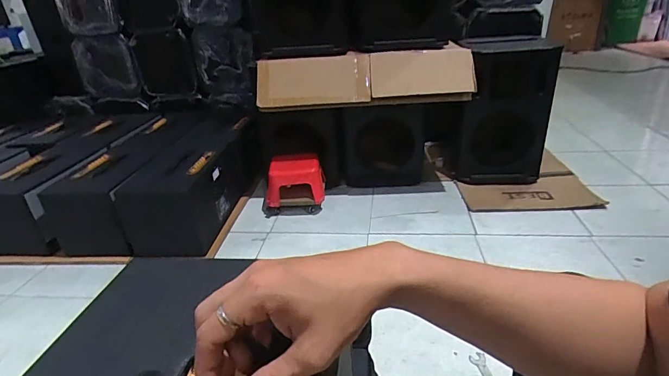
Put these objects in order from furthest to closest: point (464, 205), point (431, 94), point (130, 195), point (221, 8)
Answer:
point (221, 8) → point (464, 205) → point (431, 94) → point (130, 195)

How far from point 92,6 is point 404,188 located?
194.3 centimetres

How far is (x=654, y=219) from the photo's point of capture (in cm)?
159.6

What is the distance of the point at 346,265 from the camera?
27.6 centimetres

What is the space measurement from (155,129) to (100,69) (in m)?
0.789

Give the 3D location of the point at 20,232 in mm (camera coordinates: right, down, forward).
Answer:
(-1220, 172, 1525)

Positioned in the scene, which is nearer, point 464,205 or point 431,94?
point 431,94

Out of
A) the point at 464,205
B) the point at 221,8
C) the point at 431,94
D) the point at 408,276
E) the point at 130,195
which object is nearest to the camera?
the point at 408,276

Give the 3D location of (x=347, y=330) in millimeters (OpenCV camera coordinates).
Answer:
(9, 96, 264)

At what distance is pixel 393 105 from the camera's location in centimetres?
164.9

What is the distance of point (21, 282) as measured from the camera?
1423mm

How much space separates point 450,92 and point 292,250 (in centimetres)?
88.9

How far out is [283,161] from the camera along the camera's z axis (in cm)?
178.3

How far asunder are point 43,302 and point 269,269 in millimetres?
1474

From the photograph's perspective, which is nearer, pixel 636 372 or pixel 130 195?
pixel 636 372

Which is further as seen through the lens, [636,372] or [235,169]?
[235,169]

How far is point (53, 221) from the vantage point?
4.863 feet

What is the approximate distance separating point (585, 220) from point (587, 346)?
5.099ft

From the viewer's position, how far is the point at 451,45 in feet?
5.838

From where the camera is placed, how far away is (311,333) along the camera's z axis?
25.8cm

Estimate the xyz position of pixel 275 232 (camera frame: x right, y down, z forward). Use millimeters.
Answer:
(-240, 180, 1596)

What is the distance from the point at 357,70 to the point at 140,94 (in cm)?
155.2

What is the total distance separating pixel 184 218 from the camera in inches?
56.51
